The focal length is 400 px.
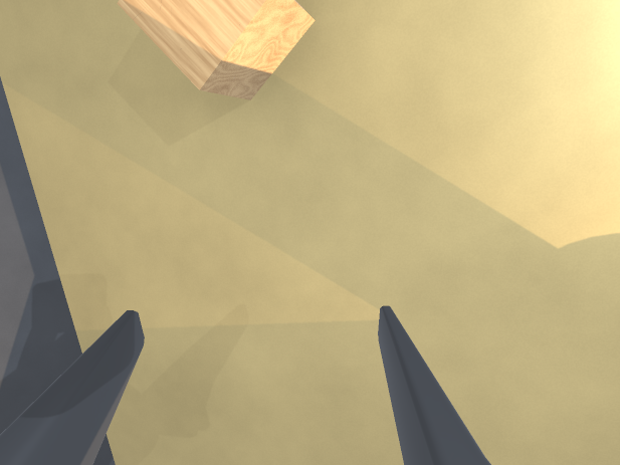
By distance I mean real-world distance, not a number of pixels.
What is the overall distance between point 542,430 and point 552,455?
14mm

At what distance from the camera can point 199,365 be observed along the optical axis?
237 mm

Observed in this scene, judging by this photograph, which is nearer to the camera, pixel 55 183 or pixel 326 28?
pixel 326 28

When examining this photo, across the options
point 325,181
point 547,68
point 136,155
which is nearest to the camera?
point 547,68

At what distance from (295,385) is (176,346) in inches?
2.96

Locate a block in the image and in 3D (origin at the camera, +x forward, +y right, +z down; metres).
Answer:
(221, 34), at (0.142, -0.031, -0.070)

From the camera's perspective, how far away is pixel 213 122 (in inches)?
7.85

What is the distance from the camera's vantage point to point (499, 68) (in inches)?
6.28

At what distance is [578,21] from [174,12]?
5.85 inches

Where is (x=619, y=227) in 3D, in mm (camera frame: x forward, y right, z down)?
(160, 124, -2)

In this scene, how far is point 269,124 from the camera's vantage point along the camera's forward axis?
191mm

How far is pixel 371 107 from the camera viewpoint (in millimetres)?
177

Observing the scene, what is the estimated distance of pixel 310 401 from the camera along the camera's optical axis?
22.1 centimetres

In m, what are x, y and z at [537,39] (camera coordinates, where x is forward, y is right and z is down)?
(0.154, 0.087, -0.074)

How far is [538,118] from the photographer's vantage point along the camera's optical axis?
6.29 inches

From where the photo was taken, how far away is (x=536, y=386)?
18.4 cm

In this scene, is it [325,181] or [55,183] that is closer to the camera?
[325,181]

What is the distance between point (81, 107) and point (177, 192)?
0.232ft
